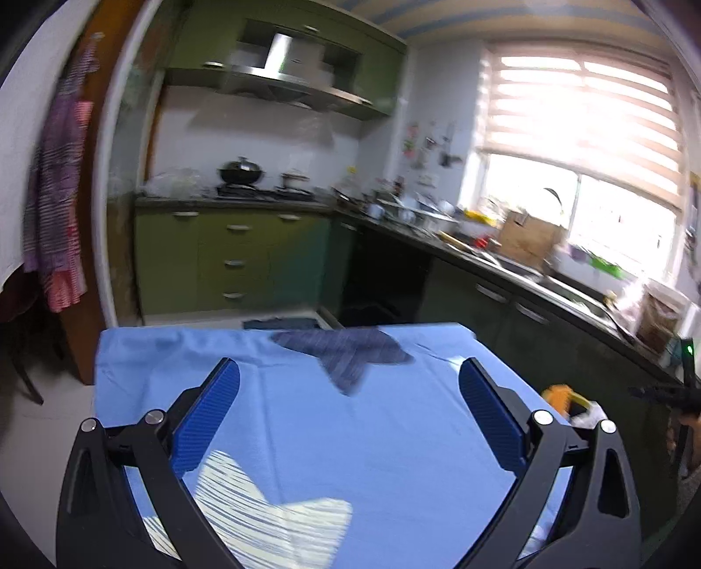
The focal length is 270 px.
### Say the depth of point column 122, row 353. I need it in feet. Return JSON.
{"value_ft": 0.9}

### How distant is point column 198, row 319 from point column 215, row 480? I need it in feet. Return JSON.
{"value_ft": 5.2}

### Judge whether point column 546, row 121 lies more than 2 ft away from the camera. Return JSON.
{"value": true}

